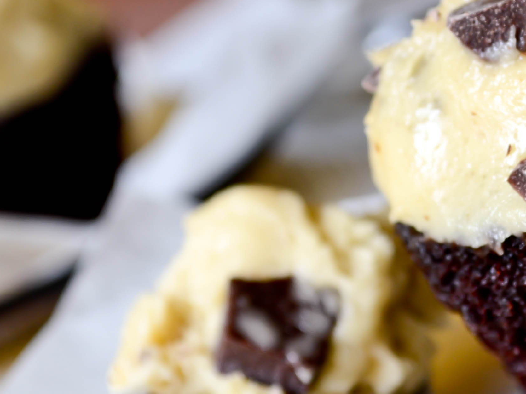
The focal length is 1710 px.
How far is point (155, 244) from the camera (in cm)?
26.3
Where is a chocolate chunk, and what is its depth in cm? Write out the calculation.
Position in the image: (277, 332)
Edge pixels: (216, 347), (335, 321)
Span in pixels = sqrt((335 - 216)**2 + (347 - 321)**2) = 122 px
Real span ~ 1.5 cm
Depth = focal length * real span / span in pixels = 1710 * 1.5 / 122 = 21.0 cm
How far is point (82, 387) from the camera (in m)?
0.236
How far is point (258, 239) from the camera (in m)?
0.216
